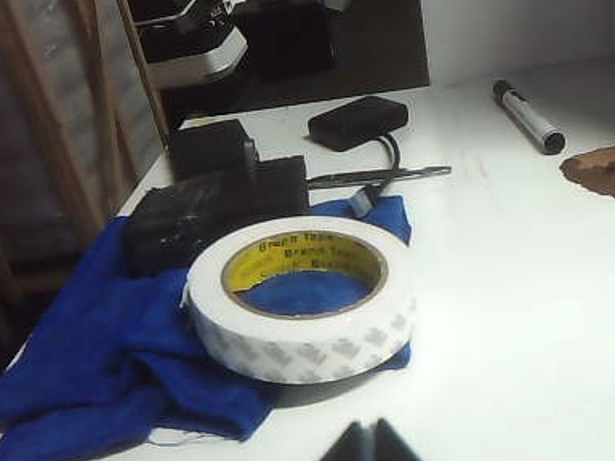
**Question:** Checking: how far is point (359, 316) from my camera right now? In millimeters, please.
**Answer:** It's about 318 millimeters away.

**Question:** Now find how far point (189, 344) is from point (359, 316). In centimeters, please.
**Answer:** About 8.5 centimeters.

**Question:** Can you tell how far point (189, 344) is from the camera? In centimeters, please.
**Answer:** I'd say 34.8 centimeters.

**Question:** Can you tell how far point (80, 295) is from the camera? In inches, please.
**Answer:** The depth is 16.6 inches.

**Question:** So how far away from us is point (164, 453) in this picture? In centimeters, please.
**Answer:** I'd estimate 32.3 centimeters.

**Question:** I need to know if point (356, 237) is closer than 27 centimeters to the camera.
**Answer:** no

